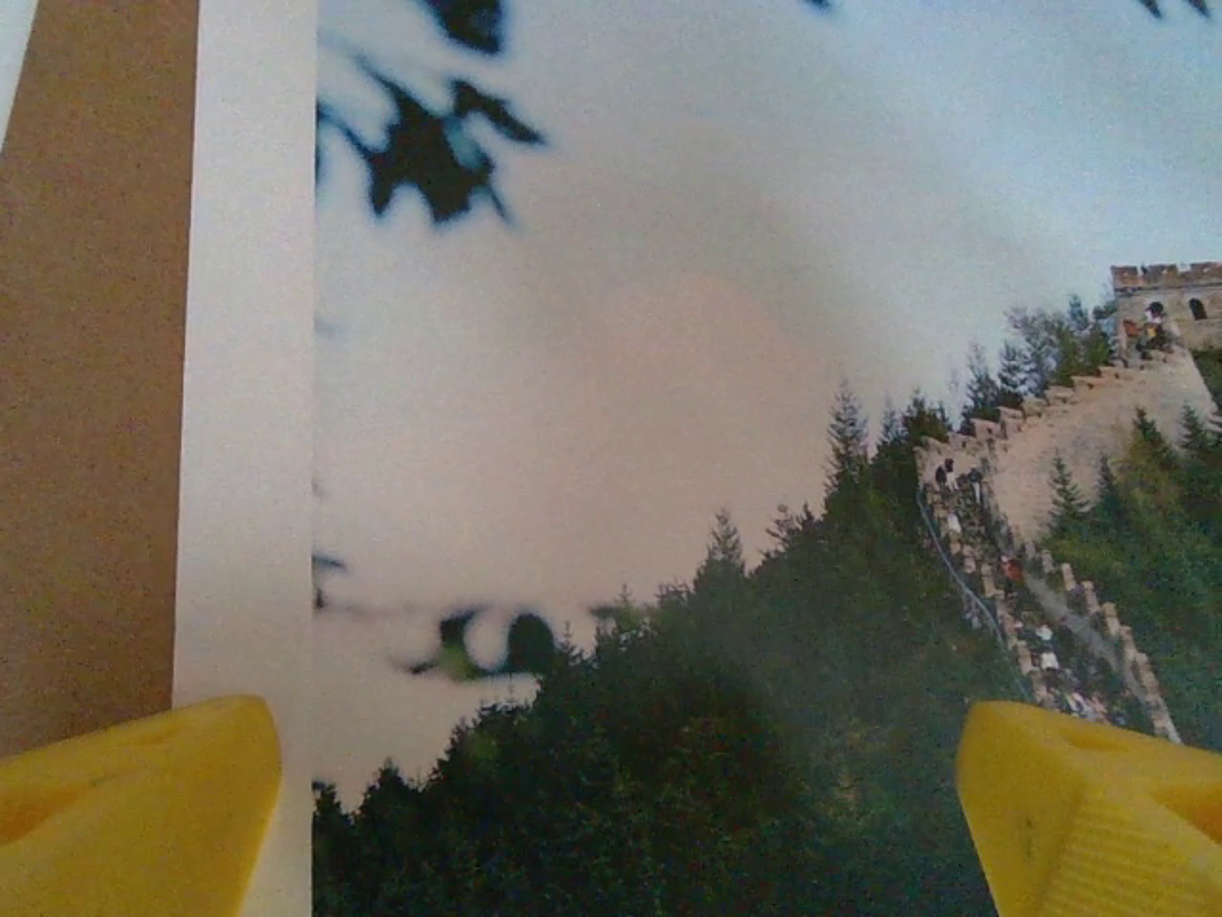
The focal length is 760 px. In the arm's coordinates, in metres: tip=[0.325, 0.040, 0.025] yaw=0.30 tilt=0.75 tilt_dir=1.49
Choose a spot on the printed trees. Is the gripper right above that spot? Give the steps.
Printed trees: at (726, 726)
Spot straight below the gripper: (583, 725)
Offset right in the picture ≈ 0.022 m
Offset up in the picture ≈ 0.000 m
Picture right, in the arm's axes = (cos(yaw), sin(yaw)) = (cos(0.30), sin(0.30)) = (0.955, 0.296)
Picture up, in the arm's axes = (-sin(yaw), cos(yaw)) = (-0.296, 0.955)
Move = offset right × picture right + offset up × picture up = 0.022 × (0.955, 0.296) + 0.000 × (-0.296, 0.955) = (0.021, 0.007) m
New position = tip + move = (0.325, 0.040) + (0.021, 0.007) = (0.346, 0.047) m
Length of the move = √(0.021² + 0.007²) = 0.022 m
Lined up (within 0.02 m)? 0.022 ≥ 0.02, so no
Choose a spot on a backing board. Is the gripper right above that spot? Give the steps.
Backing board: at (86, 383)
Spot straight below the gripper: (583, 725)
Offset right in the picture ≈ -0.068 m
Offset up in the picture ≈ 0.045 m
Picture right, in the arm's axes = (cos(yaw), sin(yaw)) = (cos(0.30), sin(0.30)) = (0.955, 0.296)
Picture up, in the arm's axes = (-sin(yaw), cos(yaw)) = (-0.296, 0.955)
Move = offset right × picture right + offset up × picture up = -0.068 × (0.955, 0.296) + 0.045 × (-0.296, 0.955) = (-0.078, 0.023) m
New position = tip + move = (0.325, 0.040) + (-0.078, 0.023) = (0.247, 0.063) m
Length of the move = √((-0.078)² + 0.023²) = 0.081 m
Lined up (within 0.02 m)? 0.081 ≥ 0.02, so no
